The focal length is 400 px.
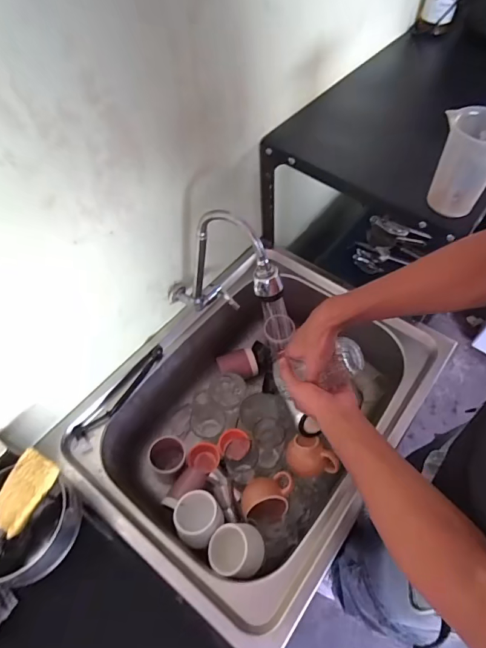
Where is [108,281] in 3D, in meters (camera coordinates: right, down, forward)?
(-0.208, -0.067, 0.643)

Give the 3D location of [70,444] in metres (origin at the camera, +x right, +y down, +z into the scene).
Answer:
(-0.286, 0.201, 0.693)

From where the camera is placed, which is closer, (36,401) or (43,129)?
(43,129)

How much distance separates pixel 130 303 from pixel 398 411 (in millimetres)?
507

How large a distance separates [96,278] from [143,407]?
28.3 centimetres

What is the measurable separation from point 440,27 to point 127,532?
4.221 feet

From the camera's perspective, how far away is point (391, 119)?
93.2 centimetres

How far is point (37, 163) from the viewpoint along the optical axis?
0.446 m

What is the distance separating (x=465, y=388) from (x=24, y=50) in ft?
5.375

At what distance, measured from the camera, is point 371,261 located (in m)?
1.007

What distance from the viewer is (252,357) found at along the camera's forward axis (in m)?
0.926

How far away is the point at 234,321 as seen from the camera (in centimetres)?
92.1

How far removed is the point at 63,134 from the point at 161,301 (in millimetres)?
353

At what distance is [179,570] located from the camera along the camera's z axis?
588 mm

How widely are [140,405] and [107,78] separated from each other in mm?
534

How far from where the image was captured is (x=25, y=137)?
1.379ft

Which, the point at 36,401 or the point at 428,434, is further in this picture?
the point at 428,434

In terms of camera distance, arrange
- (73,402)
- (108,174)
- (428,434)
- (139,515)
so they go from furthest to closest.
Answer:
(428,434)
(73,402)
(139,515)
(108,174)

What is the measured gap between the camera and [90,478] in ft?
2.172

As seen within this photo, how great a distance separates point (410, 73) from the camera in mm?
934

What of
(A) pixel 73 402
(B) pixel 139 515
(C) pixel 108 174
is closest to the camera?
(C) pixel 108 174

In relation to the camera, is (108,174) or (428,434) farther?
(428,434)

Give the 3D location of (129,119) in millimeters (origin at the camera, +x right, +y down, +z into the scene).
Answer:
(-138, -252, 505)
